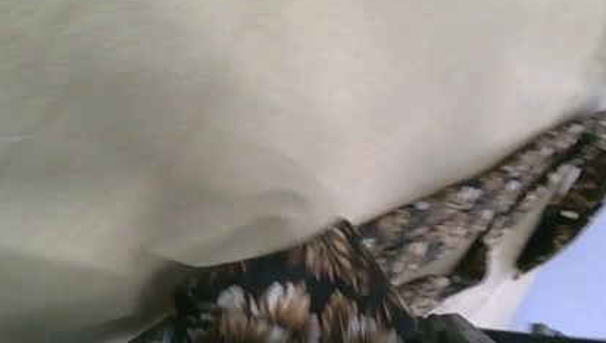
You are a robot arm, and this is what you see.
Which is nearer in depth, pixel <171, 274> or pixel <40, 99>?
Pixel <40, 99>
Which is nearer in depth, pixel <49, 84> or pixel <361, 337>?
Pixel <49, 84>
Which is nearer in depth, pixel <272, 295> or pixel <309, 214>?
Pixel <272, 295>
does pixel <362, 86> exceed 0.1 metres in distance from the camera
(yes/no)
Yes
